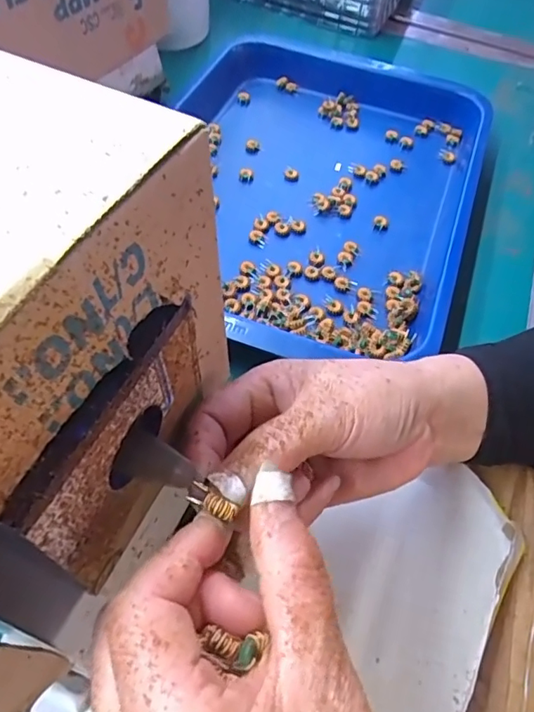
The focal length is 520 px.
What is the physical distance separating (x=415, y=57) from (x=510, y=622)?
2.120ft

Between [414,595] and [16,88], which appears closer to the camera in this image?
[16,88]

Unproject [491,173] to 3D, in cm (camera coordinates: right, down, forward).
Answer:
(23.2, -18.8, 51.2)

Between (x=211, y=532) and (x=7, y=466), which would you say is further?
(x=211, y=532)

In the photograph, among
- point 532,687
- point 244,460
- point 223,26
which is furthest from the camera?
point 223,26

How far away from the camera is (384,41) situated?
644 millimetres

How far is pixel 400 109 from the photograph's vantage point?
0.549 meters

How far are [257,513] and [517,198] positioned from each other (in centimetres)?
45.9

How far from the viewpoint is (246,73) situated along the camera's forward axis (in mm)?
562

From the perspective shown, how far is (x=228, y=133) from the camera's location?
0.522 metres

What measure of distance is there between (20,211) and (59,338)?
34mm

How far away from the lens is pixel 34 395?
0.141 m

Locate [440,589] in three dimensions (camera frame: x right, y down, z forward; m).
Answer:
(0.098, 0.130, 0.290)

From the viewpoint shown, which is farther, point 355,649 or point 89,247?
point 355,649

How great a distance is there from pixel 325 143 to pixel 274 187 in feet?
0.303

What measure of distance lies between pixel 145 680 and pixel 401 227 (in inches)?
15.92

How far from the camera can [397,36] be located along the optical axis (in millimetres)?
647

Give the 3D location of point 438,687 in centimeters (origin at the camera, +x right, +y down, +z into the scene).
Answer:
(8.9, 17.0, 26.9)

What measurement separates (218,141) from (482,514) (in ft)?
1.345

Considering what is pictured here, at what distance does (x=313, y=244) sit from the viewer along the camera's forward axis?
0.441m

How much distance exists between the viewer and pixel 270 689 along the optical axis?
15.2 centimetres

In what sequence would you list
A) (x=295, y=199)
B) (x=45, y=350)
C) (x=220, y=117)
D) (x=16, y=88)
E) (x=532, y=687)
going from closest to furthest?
(x=45, y=350)
(x=16, y=88)
(x=532, y=687)
(x=295, y=199)
(x=220, y=117)

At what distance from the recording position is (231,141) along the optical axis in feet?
1.691
